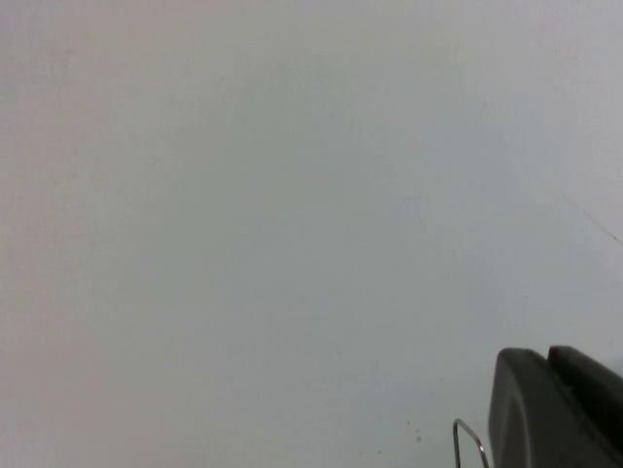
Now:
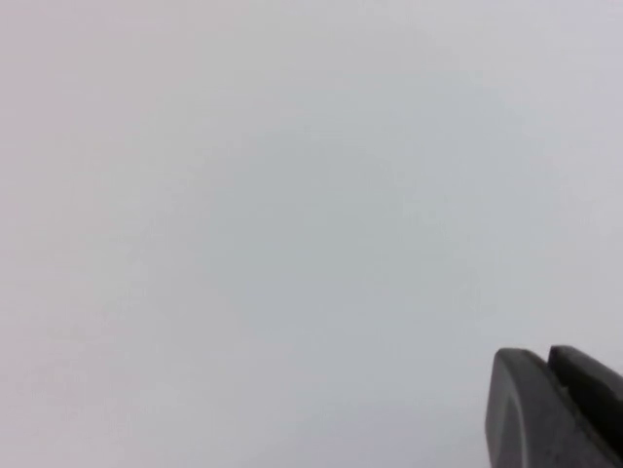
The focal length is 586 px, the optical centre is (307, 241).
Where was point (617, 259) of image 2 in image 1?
[554, 251]
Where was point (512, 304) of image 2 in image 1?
[470, 270]
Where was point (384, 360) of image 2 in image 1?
[362, 295]
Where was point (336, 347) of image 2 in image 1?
[326, 275]
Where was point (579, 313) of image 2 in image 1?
[521, 289]
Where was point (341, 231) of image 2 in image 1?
[349, 179]
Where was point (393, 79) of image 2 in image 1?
[407, 78]
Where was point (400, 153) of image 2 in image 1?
[403, 132]
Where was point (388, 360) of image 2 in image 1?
[365, 295]
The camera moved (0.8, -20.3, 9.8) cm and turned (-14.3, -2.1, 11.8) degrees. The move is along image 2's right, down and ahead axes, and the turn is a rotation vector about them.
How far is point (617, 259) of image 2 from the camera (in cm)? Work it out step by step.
In image 1: (554, 251)
Lens distortion: small
Without the rotation = (554, 251) rotated by (14.3, 2.1, -11.8) degrees = (571, 45)
Shift in y = 45 − 259 = -214 px
Pixels from centre = 45 − 241 = -196 px
Depth = (focal length × move down − pixels from centre × move ahead) ÷ shift = (586 × (-20.3) − (-196) × 9.8) ÷ (-214) = (-11895.8 − (-1920.8)) ÷ (-214) = -9975 ÷ (-214) = 46.6 cm
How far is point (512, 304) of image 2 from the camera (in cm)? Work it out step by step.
In image 1: (470, 270)
Lens distortion: small
Without the rotation = (470, 270) rotated by (14.3, 2.1, -11.8) degrees = (485, 85)
Shift in y = 85 − 304 = -219 px
Pixels from centre = 85 − 241 = -156 px
Depth = (focal length × move down − pixels from centre × move ahead) ÷ shift = (586 × (-20.3) − (-156) × 9.8) ÷ (-219) = (-11895.8 − (-1528.8)) ÷ (-219) = -10367 ÷ (-219) = 47.3 cm
